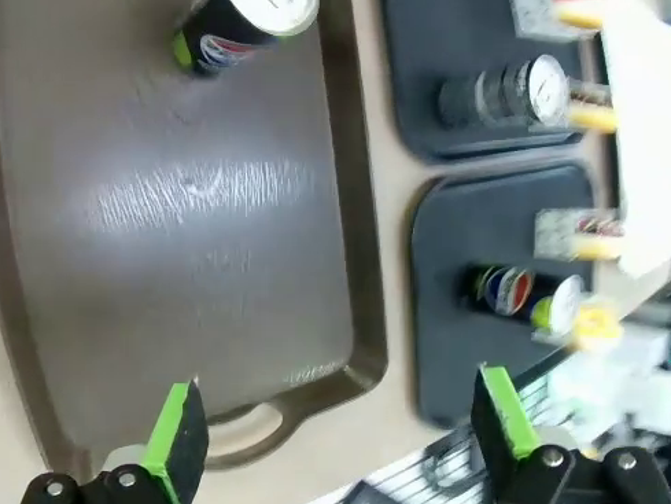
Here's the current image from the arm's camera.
- Compare the depth of the brown tray at 154,202 and the surface at 519,353. Which is farther? Reply in plain English.
- Of the brown tray at 154,202 and the surface at 519,353, the camera is farther from the surface at 519,353.
- Find the depth of the surface at 378,73. Reply in plain English.
- The photo places the surface at 378,73 at a depth of 41 cm.
- Please tell me the depth of the surface at 262,445 as seen from the camera. Reply in plain English.
- The camera's distance to the surface at 262,445 comes out to 36 cm.
- At what distance from the camera does the surface at 441,354 appear? Reply in plain English.
- The depth at the surface at 441,354 is 49 cm.
- Find the depth of the surface at 402,208. Reply in plain English.
- In this image, the depth of the surface at 402,208 is roughly 44 cm.
- What's the depth of the surface at 303,221 in this frame? Reply in plain English.
- The z-distance from the camera to the surface at 303,221 is 39 cm.
- How far is the surface at 364,177 from me, looking through this camera? Reply in plain English.
- Along the camera's viewing axis, the surface at 364,177 is 39 cm out.
